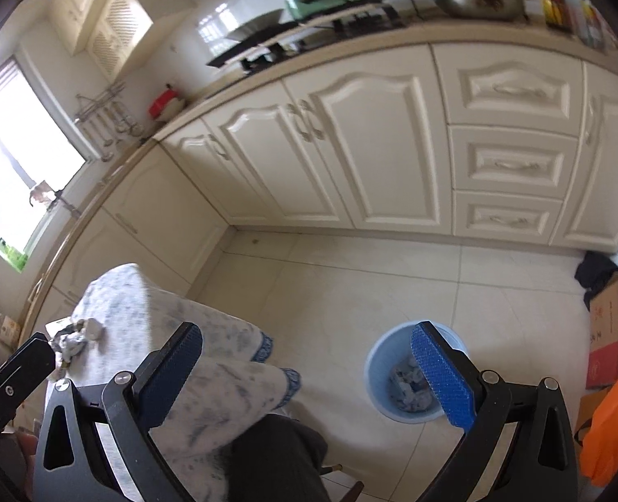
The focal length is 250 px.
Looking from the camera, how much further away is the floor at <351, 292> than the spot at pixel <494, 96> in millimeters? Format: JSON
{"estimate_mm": 585}
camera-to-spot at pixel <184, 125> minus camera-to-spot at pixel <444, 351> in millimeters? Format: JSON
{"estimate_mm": 778}
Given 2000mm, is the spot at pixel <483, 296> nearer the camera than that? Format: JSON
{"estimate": true}
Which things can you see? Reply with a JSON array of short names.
["cream cabinets", "drawers", "countertop", "stove", "window", "hanging utensils", "faucet", "tiled floor", "blue basin", "white-and-blue patterned clothing", "cardboard box", "orange item", "black gripper jaws with blue pads"]
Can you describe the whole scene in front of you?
I'm looking at a kitchen with cream cabinets, a long countertop with a stove on it, and a pale tiled floor, with a window on the left. A blue basin with some crumpled material inside sits on the floor, and someone in white-and-blue patterned clothing is at the left. The black jaws of my gripper, with blue pads, reach in from the bottom of the view.
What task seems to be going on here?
Someone seems to be handling small crumpled items, perhaps putting them into a basin on the floor.
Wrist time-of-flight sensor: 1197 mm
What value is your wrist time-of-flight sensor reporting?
It reads 1197 mm.
